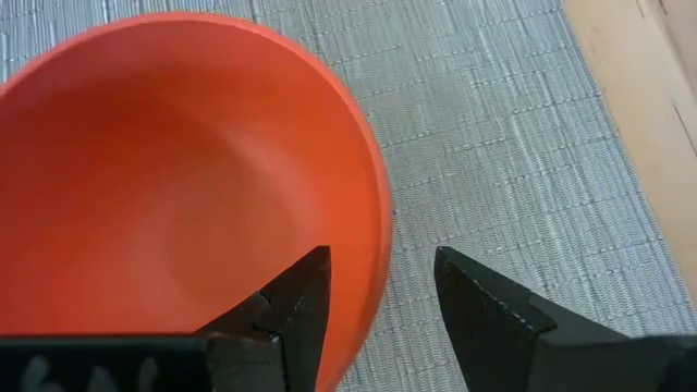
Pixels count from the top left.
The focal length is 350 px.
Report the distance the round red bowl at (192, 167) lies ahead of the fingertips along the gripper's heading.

I'd say 2.6 inches.

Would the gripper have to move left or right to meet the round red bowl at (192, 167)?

It's left for the round red bowl at (192, 167).

